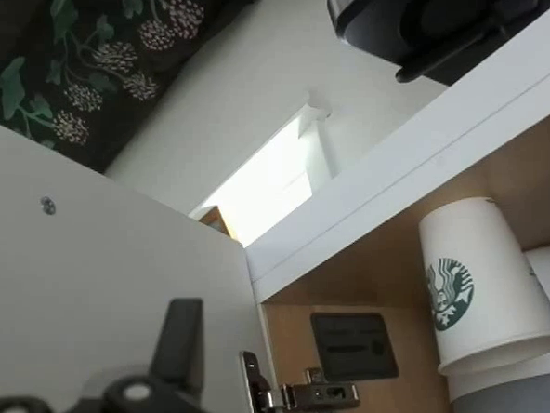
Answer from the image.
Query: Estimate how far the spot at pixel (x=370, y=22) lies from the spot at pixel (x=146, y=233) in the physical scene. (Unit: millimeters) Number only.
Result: 289
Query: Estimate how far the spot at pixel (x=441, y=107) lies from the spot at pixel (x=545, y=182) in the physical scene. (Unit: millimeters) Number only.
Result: 85
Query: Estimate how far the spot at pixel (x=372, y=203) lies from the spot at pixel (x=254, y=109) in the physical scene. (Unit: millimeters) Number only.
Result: 776
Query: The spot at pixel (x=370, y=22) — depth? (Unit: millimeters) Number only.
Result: 588
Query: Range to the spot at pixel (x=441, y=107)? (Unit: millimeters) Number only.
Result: 402
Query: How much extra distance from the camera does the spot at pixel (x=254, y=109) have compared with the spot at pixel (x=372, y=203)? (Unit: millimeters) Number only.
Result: 752
